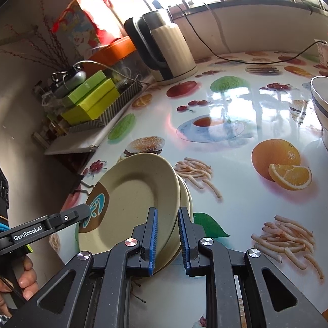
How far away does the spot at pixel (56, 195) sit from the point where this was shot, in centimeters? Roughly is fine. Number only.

88

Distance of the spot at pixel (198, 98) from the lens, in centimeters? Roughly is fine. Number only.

30

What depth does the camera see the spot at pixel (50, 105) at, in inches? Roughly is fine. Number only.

24

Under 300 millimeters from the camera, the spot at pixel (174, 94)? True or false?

False

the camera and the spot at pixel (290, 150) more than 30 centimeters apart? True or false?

False

